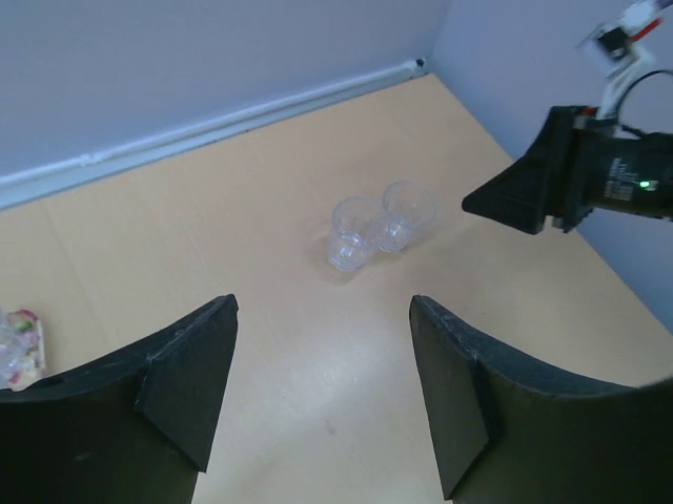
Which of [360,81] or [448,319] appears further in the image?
[360,81]

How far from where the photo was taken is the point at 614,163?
0.974 ft

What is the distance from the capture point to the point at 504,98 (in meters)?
0.63

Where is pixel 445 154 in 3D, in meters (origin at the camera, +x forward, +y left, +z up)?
(0.605, -0.156, 0.152)

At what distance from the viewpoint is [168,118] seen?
1.645 feet

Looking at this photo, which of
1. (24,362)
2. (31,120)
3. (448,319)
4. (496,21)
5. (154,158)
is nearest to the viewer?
(448,319)

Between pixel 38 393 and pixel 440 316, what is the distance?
0.09 metres

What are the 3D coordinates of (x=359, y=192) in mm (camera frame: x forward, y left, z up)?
(538, -26, 86)

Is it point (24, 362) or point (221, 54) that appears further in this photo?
point (221, 54)

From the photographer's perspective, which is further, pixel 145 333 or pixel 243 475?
pixel 145 333

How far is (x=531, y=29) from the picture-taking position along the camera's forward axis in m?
0.55

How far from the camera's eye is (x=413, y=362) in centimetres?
44.8

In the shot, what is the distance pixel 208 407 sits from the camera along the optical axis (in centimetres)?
11.7

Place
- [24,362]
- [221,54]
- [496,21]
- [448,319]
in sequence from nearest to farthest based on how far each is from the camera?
[448,319] → [24,362] → [221,54] → [496,21]

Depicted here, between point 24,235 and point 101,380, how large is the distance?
44.4 cm

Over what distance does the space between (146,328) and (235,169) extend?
0.22 m

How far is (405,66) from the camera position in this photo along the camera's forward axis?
0.68m

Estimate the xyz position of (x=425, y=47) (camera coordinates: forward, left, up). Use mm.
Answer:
(686, -144, 354)

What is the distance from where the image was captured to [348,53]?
0.59m

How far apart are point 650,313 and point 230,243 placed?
0.56 metres

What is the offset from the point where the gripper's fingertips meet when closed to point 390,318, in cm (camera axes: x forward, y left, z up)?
(31.7, -6.4, -5.2)

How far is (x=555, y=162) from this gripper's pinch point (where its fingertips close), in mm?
252

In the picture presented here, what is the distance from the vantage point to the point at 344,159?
0.56 meters

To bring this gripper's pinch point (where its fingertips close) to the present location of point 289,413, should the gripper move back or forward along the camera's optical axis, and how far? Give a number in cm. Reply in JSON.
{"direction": "forward", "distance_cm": 24.7}

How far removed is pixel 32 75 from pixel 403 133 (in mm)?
442

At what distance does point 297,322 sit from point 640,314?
1.531 ft

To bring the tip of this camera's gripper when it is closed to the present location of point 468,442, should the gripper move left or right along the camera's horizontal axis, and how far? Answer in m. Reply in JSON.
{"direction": "right", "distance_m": 0.032}
